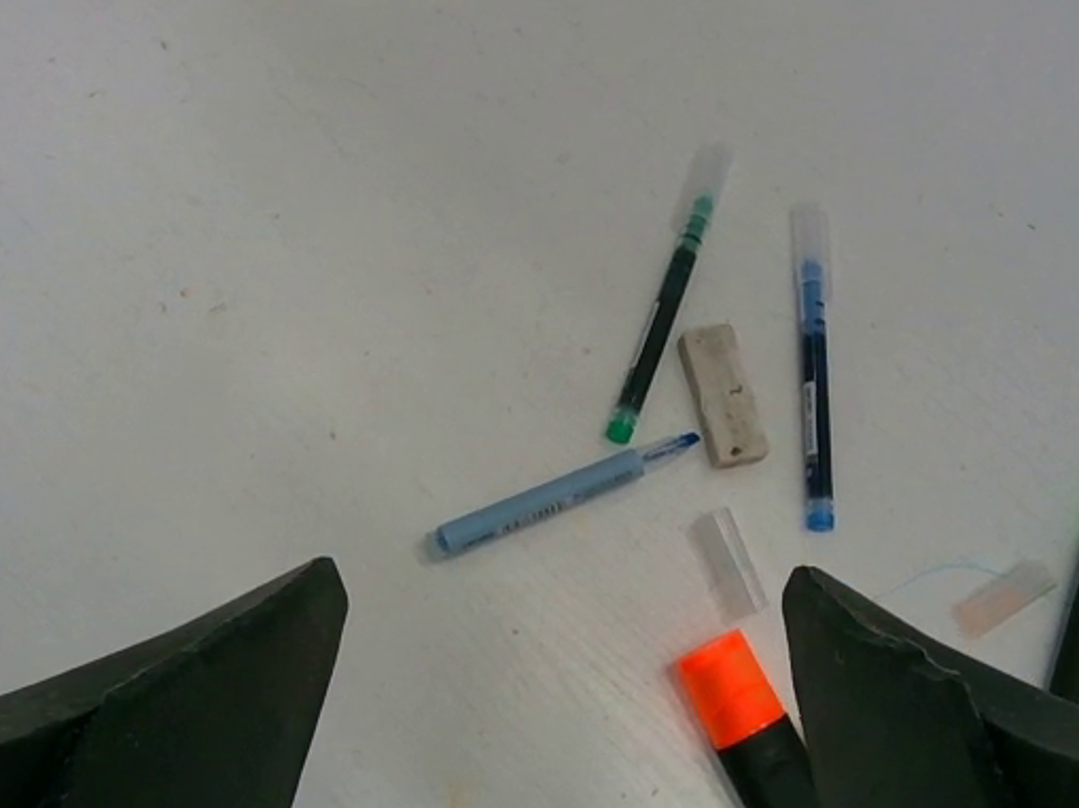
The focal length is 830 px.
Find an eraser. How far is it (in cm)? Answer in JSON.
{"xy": [726, 401], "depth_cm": 30.9}
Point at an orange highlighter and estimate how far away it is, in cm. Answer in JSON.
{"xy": [757, 745], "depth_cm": 26.8}
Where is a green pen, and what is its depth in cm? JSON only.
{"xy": [711, 164], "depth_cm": 35.4}
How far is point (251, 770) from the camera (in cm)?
11.2
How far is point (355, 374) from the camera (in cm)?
30.6
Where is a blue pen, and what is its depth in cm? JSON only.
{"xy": [545, 501], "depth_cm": 29.4}
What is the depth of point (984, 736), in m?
0.077
